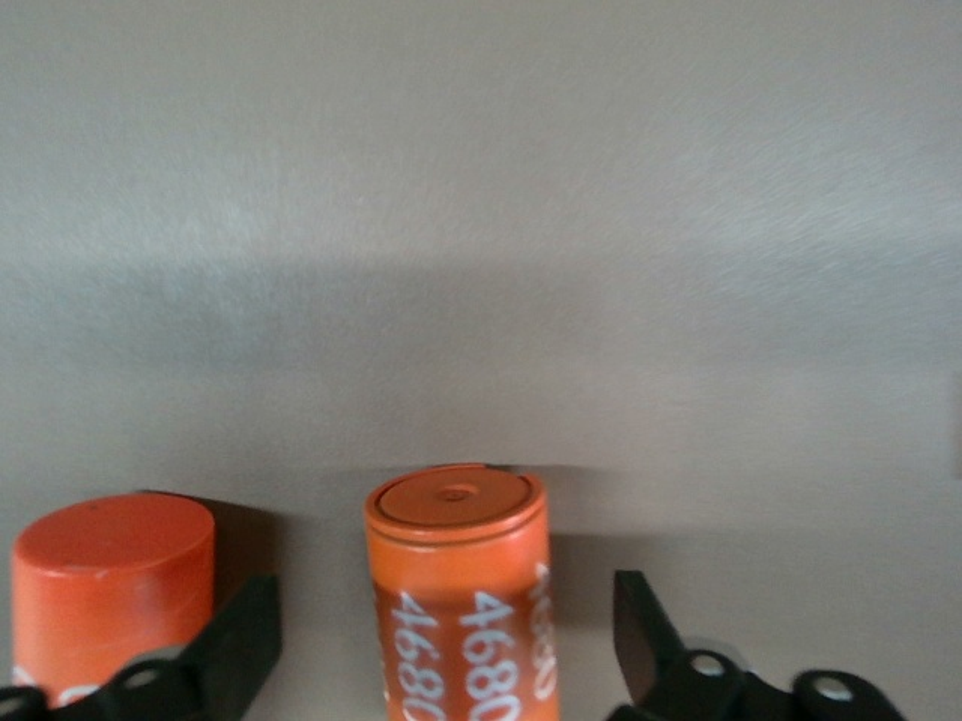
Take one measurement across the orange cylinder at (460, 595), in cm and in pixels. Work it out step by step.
True span ≈ 4.2 cm
Edge pixels: (376, 600), (549, 590)
Span in pixels = √((549 - 376)² + (600 - 590)²) = 173 px
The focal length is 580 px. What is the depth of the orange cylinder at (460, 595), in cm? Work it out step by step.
Distance from the camera = focal length · true span / span in pixels = 580 · 4.2 / 173 = 14.1 cm
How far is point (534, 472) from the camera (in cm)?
16.5
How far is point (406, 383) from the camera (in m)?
0.164
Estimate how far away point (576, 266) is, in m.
0.154
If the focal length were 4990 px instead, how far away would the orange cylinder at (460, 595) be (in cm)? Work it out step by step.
Distance from the camera = focal length · true span / span in pixels = 4990 · 4.2 / 173 = 121.1 cm
